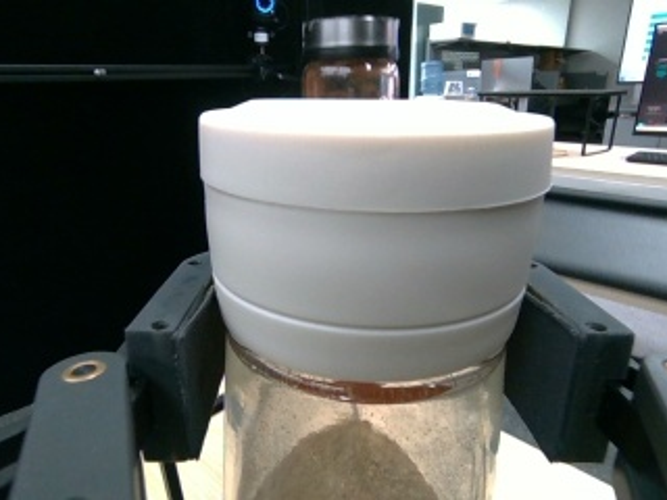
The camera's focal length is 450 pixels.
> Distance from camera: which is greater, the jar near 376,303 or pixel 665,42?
Pixel 665,42.
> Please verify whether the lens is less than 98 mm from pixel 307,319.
Yes.
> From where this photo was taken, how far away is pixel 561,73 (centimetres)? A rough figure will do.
459 cm.
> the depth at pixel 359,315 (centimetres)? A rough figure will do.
6 cm.
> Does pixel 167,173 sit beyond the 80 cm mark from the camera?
Yes.
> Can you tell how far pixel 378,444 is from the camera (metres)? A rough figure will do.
0.07 m.
